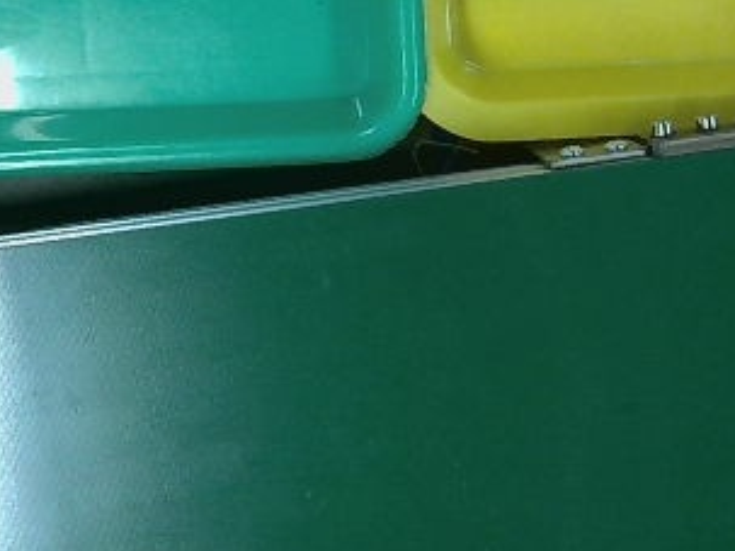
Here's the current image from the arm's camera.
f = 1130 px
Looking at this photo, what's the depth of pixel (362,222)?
About 36.9 centimeters from the camera.
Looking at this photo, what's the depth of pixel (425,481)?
About 38.9 centimeters from the camera.
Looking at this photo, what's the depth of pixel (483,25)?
About 41.8 centimeters from the camera.
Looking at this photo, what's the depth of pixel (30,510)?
About 39.5 centimeters from the camera.
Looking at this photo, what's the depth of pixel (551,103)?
About 39.7 centimeters from the camera.
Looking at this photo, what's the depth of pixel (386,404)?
About 38.3 centimeters from the camera.
